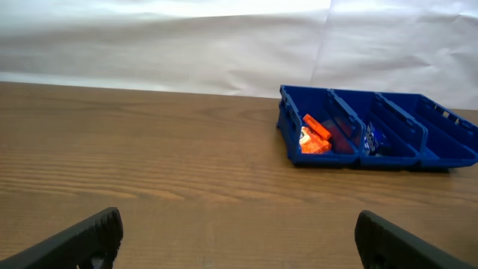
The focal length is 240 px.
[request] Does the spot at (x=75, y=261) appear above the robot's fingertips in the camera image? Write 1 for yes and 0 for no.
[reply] 0.
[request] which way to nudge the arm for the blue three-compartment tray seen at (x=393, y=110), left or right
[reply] Hmm, right.
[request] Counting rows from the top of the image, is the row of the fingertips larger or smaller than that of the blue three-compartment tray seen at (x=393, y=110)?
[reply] The row number is larger for the fingertips.
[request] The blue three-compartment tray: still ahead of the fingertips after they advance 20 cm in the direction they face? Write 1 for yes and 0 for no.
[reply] 1
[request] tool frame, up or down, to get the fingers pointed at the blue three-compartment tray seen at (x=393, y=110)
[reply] It's down.
